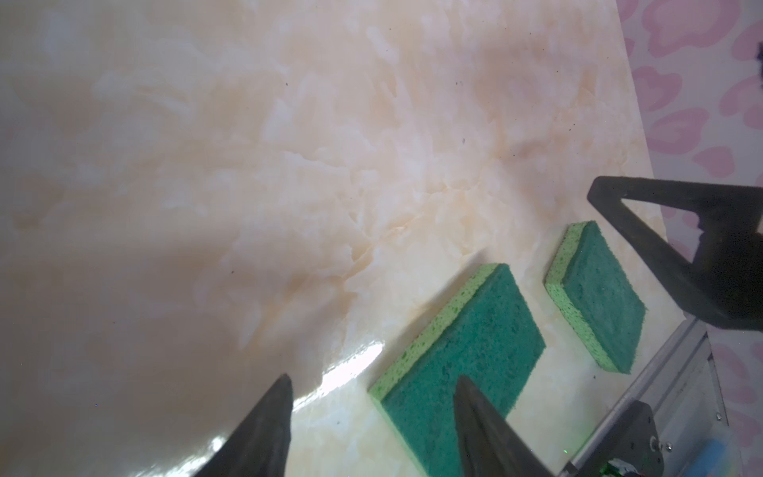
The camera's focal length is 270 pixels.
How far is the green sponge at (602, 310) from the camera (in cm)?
24.1
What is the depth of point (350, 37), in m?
0.160
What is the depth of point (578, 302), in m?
0.216
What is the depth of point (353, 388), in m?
0.143
